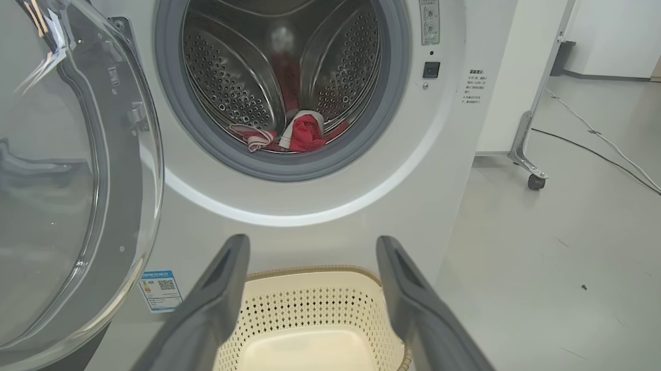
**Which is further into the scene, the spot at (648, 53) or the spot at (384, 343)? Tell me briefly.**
The spot at (648, 53) sits farther back.

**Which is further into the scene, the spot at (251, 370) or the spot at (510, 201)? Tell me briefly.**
The spot at (510, 201) sits farther back.

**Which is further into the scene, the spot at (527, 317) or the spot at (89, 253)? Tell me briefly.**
The spot at (527, 317) sits farther back.

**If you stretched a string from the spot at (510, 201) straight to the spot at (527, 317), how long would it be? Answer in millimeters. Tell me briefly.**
It comes to 461 mm.

